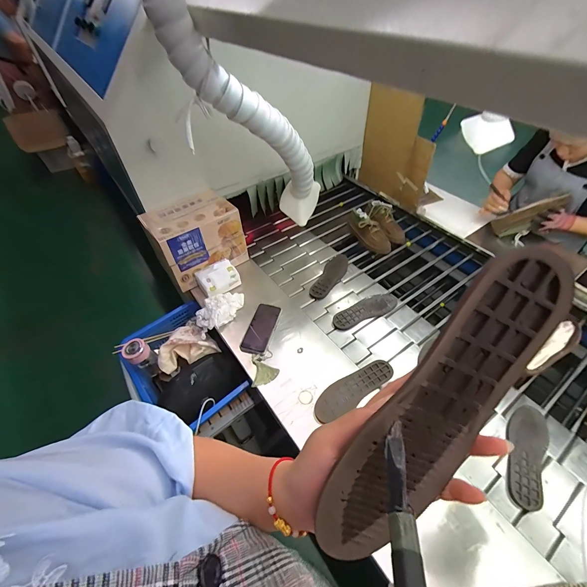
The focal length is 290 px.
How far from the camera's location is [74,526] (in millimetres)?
167

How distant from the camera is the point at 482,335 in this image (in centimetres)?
17.9

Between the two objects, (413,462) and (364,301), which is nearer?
(413,462)

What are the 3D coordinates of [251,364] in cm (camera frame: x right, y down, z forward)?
(-11.7, 19.7, 81.0)

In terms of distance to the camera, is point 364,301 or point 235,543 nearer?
point 235,543

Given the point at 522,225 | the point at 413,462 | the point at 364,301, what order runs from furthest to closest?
the point at 522,225 → the point at 364,301 → the point at 413,462

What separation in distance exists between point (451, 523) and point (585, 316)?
81.3 centimetres

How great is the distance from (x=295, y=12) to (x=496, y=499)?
3.467 ft

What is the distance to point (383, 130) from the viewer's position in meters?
1.257

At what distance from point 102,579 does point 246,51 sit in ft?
2.506

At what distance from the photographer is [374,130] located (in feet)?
4.227

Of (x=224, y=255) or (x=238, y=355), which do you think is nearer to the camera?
(x=238, y=355)

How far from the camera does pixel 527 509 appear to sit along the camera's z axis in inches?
23.95

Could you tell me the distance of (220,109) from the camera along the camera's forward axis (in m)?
0.657

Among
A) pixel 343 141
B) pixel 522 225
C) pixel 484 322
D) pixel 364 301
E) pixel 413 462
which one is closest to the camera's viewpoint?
pixel 484 322

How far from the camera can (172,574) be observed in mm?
175

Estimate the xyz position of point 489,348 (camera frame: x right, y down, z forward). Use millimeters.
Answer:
(122, 34, 181)

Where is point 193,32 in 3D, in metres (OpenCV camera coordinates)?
(-0.194, -0.505, 0.564)

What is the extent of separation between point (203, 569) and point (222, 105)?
0.753m

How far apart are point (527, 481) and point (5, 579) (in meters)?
0.868

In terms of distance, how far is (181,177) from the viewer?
3.981ft

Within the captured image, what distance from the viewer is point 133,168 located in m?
1.054

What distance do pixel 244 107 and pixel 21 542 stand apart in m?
0.735
